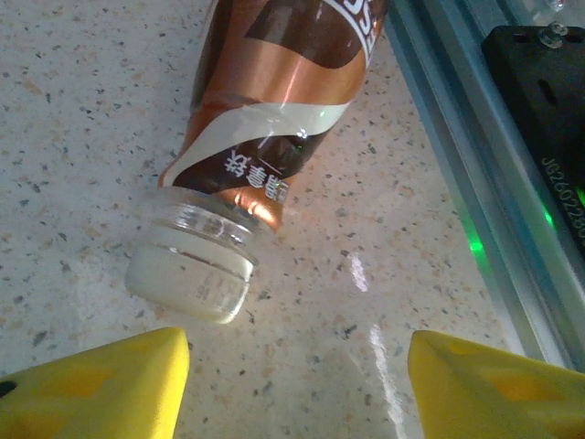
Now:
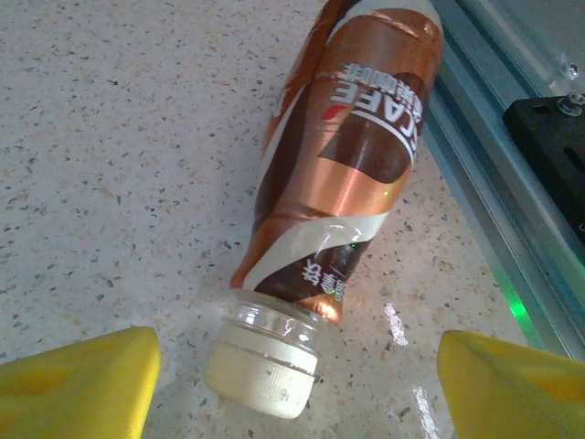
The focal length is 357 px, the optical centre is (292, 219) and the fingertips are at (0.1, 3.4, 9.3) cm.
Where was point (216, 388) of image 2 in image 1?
[146, 293]
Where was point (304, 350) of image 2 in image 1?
[237, 252]
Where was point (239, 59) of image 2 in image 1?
out of view
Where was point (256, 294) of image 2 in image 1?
[181, 189]
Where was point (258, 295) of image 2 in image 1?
[183, 192]
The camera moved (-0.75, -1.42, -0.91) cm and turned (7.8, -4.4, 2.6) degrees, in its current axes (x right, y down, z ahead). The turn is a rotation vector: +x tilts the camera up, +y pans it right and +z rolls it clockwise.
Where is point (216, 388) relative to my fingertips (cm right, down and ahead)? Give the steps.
Same point in image 1: (146, 293)
Lens distortion: small
With the camera's turn undone = (146, 293) rotated by (-7.8, 4.4, -2.6) degrees = (177, 349)
Parallax in x = 177 − 216 = -39 px
Pixels from centre = 177 − 292 = -115 px
Depth = (focal length × move right − pixels from centre × move ahead) ÷ parallax = (357 × (-0.75) − (-115) × (-0.91)) ÷ (-39) = (-267.75 − 104.65) ÷ (-39) = -372.4 ÷ (-39) = 9.5 cm
Right of the camera = (x − centre x) × depth ÷ focal length = (216 − 292) × 9.5 ÷ 357 = -2.0 cm
Down from the camera = (y − centre y) × depth ÷ focal length = (388 − 219) × 9.5 ÷ 357 = 4.5 cm
From the fingertips = (right, down, depth) − fingertips = (-2.0, 4.5, 9.5) − (0.1, 3.4, 9.3) = (-2.1, 1.1, 0.2) cm
Would the fingertips close on that exact spot? maybe
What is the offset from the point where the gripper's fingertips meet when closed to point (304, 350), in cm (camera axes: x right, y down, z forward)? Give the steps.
Same point in image 1: (237, 252)
Lens distortion: small
With the camera's turn undone = (237, 252) rotated by (-7.8, 4.4, -2.6) degrees = (267, 303)
Parallax in y = 303 − 350 = -47 px
Pixels from centre = 303 − 219 = 84 px
Depth = (focal length × move down − pixels from centre × move ahead) ÷ parallax = (357 × (-1.42) − 84 × (-0.91)) ÷ (-47) = (-506.94 − (-76.44)) ÷ (-47) = -430.5 ÷ (-47) = 9.2 cm
Right of the camera = (x − centre x) × depth ÷ focal length = (304 − 292) × 9.2 ÷ 357 = 0.3 cm
Down from the camera = (y − centre y) × depth ÷ focal length = (350 − 219) × 9.2 ÷ 357 = 3.4 cm
From the fingertips = (right, down, depth) − fingertips = (0.3, 3.4, 9.2) − (0.1, 3.4, 9.3) = (0.2, 0.0, -0.1) cm
Would the fingertips close on that exact spot? yes
